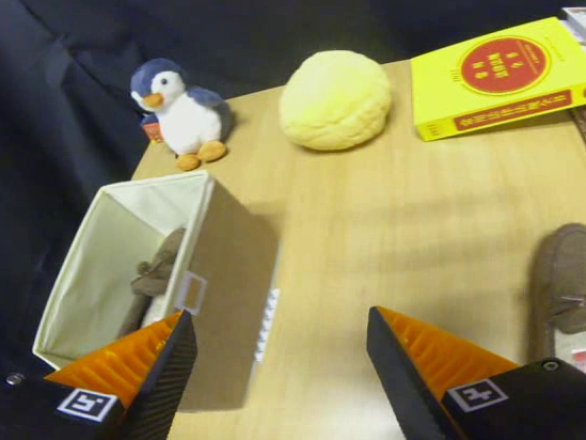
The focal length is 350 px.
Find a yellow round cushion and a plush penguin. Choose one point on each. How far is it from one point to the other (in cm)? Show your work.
Yellow round cushion: at (336, 94), depth ~ 44.7 cm
Plush penguin: at (189, 110), depth ~ 59.0 cm
Offset across the image ~ 23.3 cm
Depth offset = 59.0 - 44.7 = 14.3 cm
Straight-line distance = sqrt(offset across the image**2 + depth offset**2) = sqrt(23.3**2 + 14.3**2) = 27.3 cm
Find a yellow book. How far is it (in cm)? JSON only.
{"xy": [511, 76], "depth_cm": 37.6}
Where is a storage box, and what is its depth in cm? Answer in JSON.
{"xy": [142, 209], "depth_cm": 44.5}
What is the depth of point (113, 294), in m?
0.400
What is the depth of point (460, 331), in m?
0.289
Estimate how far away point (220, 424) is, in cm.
30.5
